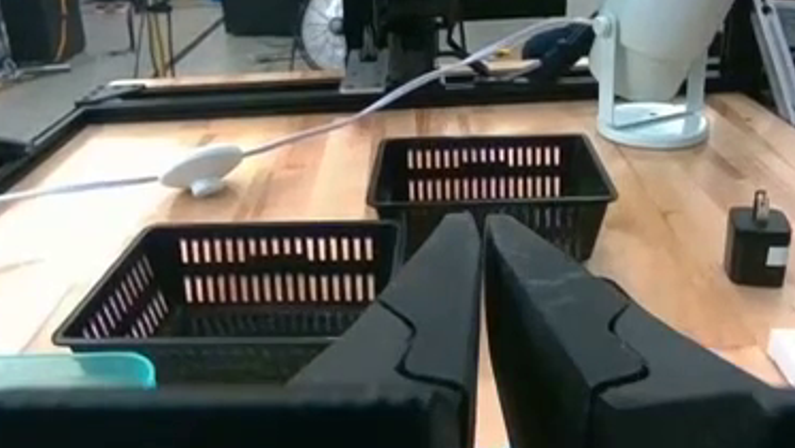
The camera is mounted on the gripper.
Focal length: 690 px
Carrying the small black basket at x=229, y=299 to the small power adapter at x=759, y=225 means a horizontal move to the right in the frame.
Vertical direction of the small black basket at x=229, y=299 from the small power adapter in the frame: down
